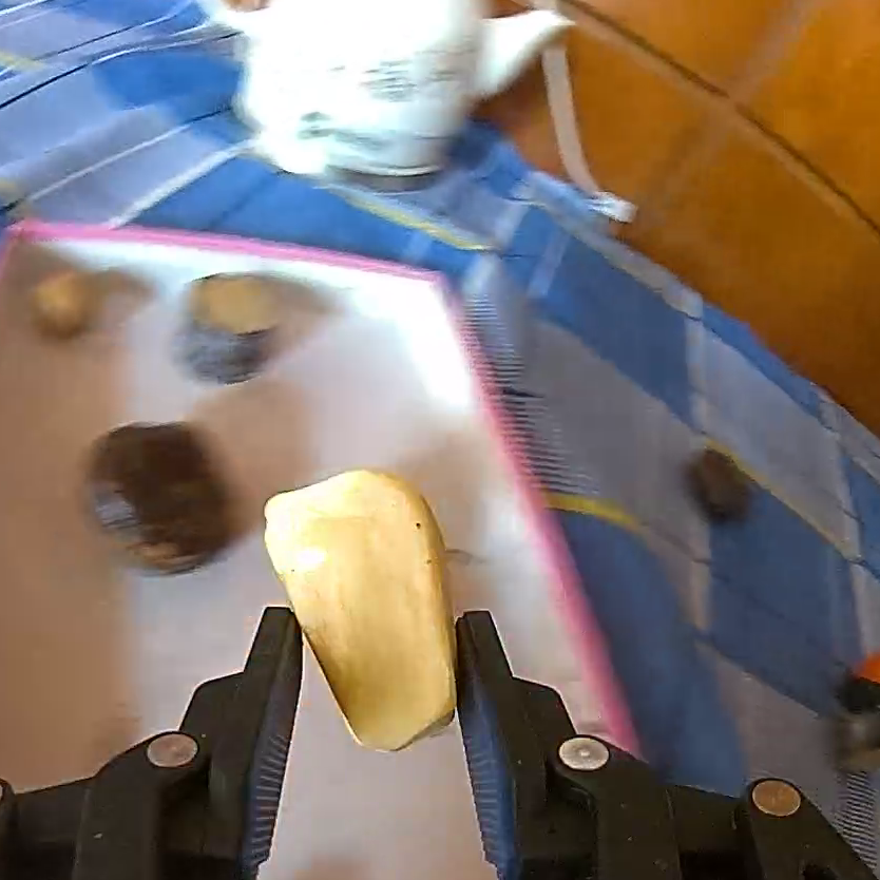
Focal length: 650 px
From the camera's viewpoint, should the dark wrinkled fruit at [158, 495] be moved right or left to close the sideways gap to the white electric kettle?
right

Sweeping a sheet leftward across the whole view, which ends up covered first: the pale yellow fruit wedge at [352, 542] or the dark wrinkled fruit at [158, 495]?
the pale yellow fruit wedge

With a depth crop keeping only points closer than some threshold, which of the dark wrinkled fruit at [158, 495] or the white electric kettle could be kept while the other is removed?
the dark wrinkled fruit

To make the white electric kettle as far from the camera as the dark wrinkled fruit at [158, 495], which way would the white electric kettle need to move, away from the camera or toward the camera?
toward the camera

